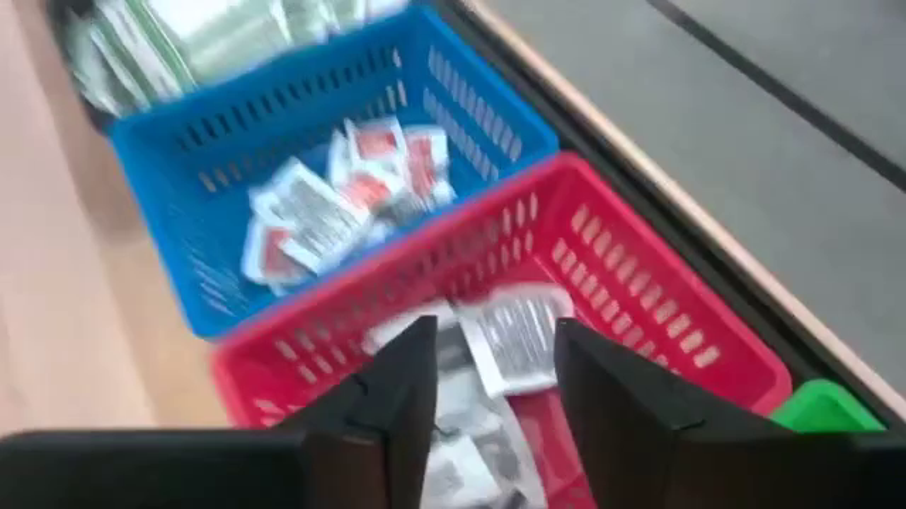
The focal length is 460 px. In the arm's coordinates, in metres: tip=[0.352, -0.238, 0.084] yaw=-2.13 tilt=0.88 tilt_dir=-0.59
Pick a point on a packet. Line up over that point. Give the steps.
Packet: pixel (507, 323)
Going straight down, the gripper lands at: (474, 406)
Error right in the image ≈ 0.014 m
Error up in the image ≈ 0.034 m
Image right, in the arm's axes = (cos(yaw), sin(yaw)) = (cos(-2.13), sin(-2.13)) = (-0.531, -0.848)
Image up, in the arm's axes = (-sin(yaw), cos(yaw)) = (0.848, -0.531)
Move = error right × image right + error up × image up = 0.014 × (-0.531, -0.848) + 0.034 × (0.848, -0.531) = (0.021, -0.030) m
Goal = tip + move = (0.352, -0.238) + (0.021, -0.030) = (0.373, -0.268) m
Length of the move = √(0.021² + (-0.030)²) = 0.037 m
Lined up already (within 0.02 m)? 0.037 ≥ 0.02, so no
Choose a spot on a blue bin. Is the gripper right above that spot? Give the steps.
Blue bin: pixel (203, 149)
Going straight down, the gripper lands at: (474, 406)
Error right in the image ≈ -0.126 m
Error up in the image ≈ 0.111 m
Image right, in the arm's axes = (cos(yaw), sin(yaw)) = (cos(-2.13), sin(-2.13)) = (-0.531, -0.848)
Image up, in the arm's axes = (-sin(yaw), cos(yaw)) = (0.848, -0.531)
Move = error right × image right + error up × image up = -0.126 × (-0.531, -0.848) + 0.111 × (0.848, -0.531) = (0.161, 0.048) m
Goal = tip + move = (0.352, -0.238) + (0.161, 0.048) = (0.513, -0.190) m
Length of the move = √(0.161² + 0.048²) = 0.168 m
Lined up (within 0.02 m)? 0.168 ≥ 0.02, so no
